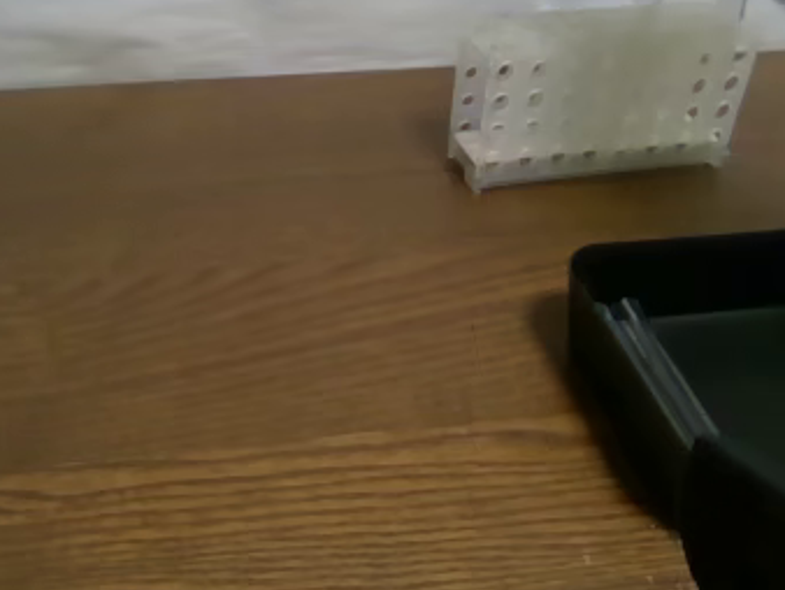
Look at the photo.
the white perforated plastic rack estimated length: 19 cm
